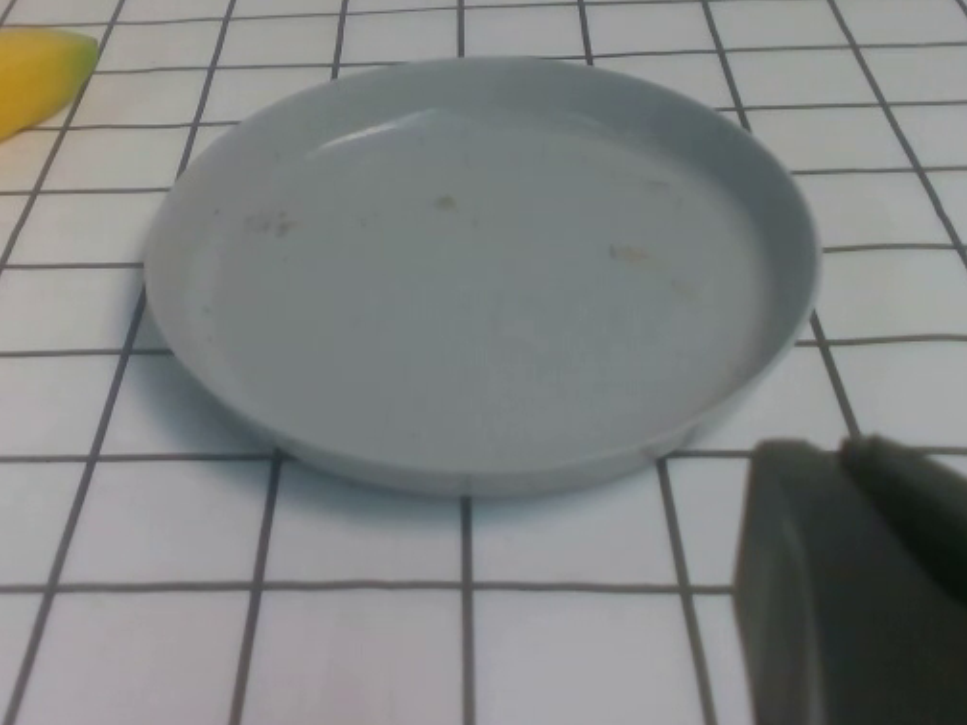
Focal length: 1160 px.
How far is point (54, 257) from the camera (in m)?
0.36
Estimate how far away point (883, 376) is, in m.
0.30
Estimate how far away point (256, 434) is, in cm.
30.3
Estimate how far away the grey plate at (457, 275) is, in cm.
31.7
